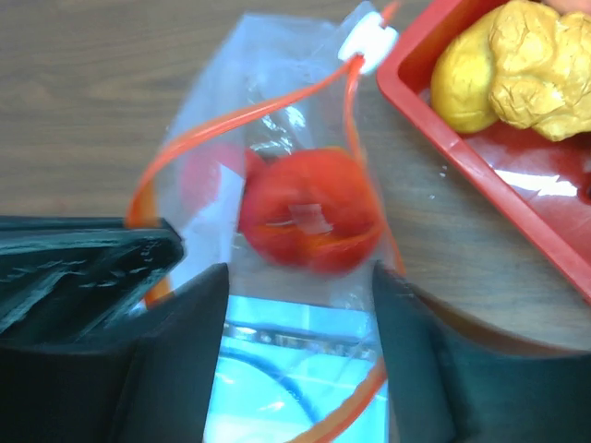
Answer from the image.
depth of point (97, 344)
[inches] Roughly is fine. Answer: 3
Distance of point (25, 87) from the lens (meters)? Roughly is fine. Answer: 0.43
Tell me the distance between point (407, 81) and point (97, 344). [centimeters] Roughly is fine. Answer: 25
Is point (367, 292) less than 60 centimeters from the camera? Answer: Yep
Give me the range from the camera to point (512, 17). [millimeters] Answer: 208
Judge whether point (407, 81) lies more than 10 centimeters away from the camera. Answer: Yep
